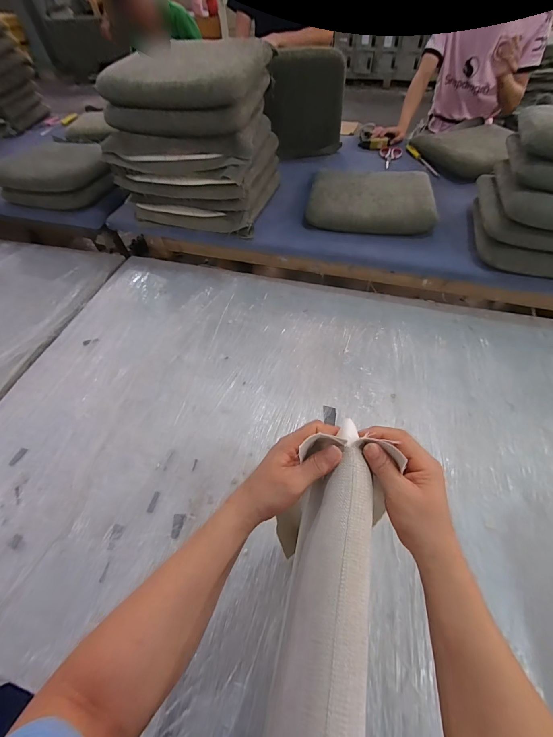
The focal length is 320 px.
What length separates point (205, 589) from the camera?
33.4 centimetres

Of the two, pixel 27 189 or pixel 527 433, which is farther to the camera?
pixel 27 189

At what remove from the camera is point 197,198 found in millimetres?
1070

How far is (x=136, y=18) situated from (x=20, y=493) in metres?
2.344

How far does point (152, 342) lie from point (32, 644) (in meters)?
0.752

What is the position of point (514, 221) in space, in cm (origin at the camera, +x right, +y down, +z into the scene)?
(65.7, -40.7, 88.1)

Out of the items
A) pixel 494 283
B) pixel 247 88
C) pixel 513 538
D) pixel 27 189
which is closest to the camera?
pixel 513 538

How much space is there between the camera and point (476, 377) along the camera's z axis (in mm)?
906

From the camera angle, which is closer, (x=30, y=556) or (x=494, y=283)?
(x=30, y=556)

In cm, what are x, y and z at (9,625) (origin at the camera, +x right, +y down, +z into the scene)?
(-53.1, 51.2, 63.5)

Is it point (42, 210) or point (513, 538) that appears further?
point (42, 210)

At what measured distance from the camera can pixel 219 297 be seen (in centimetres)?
113.8

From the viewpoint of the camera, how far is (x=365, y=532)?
0.314m

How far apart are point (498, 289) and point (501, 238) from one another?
0.572ft

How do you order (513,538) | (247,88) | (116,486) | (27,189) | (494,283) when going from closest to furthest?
(513,538)
(116,486)
(247,88)
(494,283)
(27,189)

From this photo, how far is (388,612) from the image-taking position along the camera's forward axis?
1.999ft

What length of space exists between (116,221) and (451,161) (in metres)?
1.370

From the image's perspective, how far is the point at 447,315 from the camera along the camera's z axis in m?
1.042

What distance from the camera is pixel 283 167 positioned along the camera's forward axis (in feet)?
4.634

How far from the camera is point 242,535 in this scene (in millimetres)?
355

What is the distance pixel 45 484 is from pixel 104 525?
201 mm

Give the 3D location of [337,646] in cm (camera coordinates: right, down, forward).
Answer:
(4.8, 22.0, 25.3)

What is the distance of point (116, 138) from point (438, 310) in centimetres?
114.3
